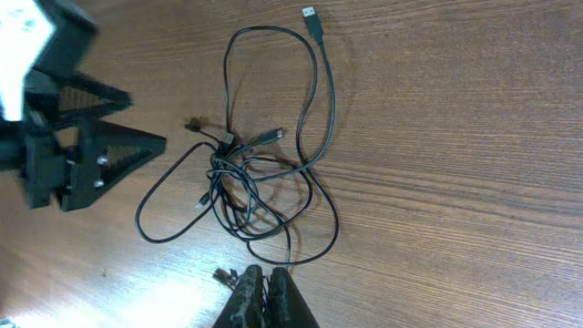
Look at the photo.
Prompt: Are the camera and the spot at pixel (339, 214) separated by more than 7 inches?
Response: Yes.

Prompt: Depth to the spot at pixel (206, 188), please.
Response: About 19 inches.

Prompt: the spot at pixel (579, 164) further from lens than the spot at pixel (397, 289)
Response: No.

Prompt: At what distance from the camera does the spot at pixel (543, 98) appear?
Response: About 11 inches.

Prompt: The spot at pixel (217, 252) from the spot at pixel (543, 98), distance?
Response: About 15 inches.

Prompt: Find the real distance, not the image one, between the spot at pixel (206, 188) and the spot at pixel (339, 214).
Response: About 7 inches.

